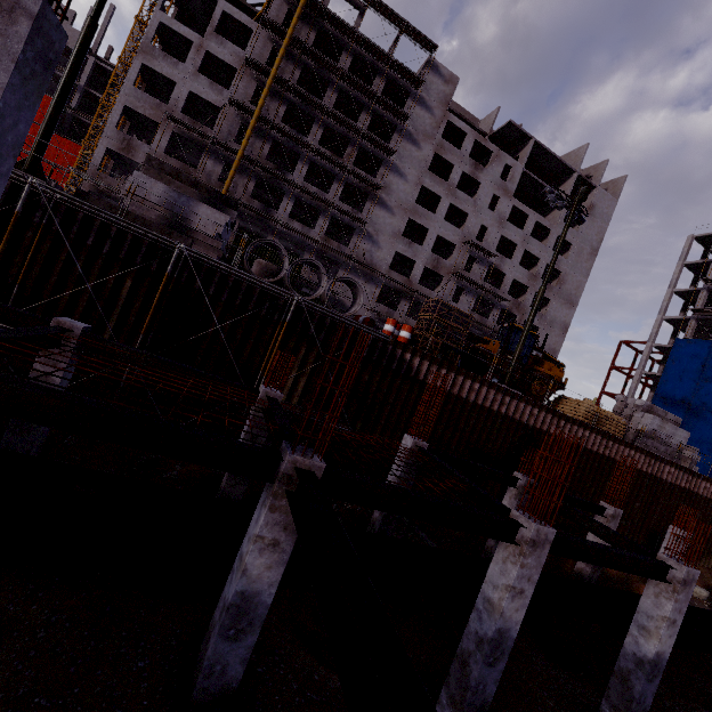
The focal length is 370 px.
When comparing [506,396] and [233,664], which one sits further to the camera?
[506,396]

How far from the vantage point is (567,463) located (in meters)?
7.11

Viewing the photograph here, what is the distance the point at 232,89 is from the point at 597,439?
39.5 meters

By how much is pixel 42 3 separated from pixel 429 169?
47669 millimetres

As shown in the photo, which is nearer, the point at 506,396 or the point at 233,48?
the point at 506,396

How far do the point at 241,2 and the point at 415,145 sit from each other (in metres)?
22.6

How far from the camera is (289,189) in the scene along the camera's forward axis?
36572 mm

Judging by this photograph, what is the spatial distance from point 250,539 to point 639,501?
25.8 metres

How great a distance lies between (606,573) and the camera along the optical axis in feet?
57.0

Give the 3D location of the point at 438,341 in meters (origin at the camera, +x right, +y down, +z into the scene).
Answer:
(3.97, -0.72, 17.56)

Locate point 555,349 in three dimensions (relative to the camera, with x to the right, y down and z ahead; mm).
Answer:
(27027, -936, 49640)

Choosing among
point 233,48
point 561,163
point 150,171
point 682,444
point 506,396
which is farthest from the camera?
point 561,163

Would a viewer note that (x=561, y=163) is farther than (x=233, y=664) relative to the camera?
Yes

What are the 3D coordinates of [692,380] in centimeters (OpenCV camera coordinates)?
(3900, 278, 4245)

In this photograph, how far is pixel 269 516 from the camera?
5.31m

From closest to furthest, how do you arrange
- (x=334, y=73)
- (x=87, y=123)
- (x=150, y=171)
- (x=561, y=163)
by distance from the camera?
(x=150, y=171), (x=334, y=73), (x=561, y=163), (x=87, y=123)

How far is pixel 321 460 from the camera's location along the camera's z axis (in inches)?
218

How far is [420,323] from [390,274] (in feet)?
79.0

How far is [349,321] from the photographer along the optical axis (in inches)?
571

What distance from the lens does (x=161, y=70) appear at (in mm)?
32086

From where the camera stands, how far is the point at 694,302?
1999 inches

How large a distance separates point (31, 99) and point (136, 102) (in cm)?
3688

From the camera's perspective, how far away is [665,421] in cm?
2327
